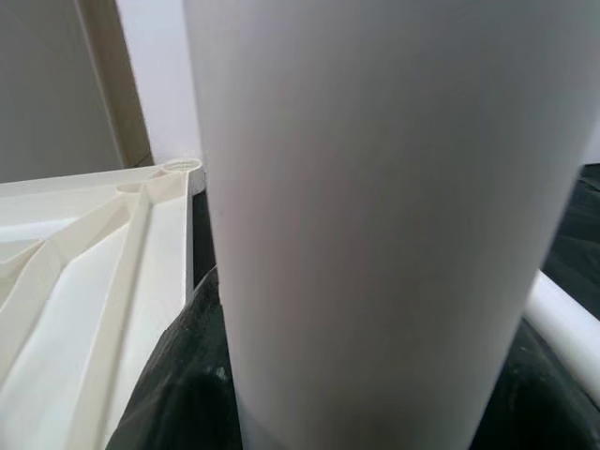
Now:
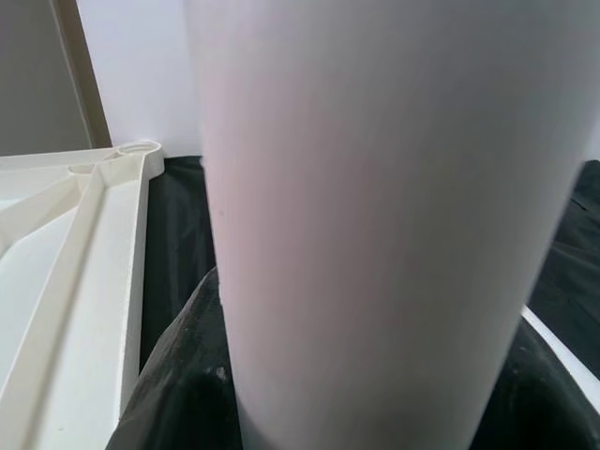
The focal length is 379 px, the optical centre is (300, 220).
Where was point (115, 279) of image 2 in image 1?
[168, 296]
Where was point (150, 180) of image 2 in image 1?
[193, 196]
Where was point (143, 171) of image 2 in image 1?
[188, 187]
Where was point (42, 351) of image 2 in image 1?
[106, 368]
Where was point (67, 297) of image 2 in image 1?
[124, 314]
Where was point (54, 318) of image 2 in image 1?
[114, 335]
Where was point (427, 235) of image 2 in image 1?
out of view
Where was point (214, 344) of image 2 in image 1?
on the gripper
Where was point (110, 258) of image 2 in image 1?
[161, 274]
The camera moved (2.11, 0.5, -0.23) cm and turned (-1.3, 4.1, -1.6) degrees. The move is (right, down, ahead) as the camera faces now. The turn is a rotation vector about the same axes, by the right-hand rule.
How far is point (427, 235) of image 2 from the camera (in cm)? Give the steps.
Match in image 1: out of view, so can't triangulate
Depth ≈ 4.8 cm
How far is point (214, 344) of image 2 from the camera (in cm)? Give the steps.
Match in image 1: it moves with the camera, so can't triangulate
Depth ≈ 6.1 cm
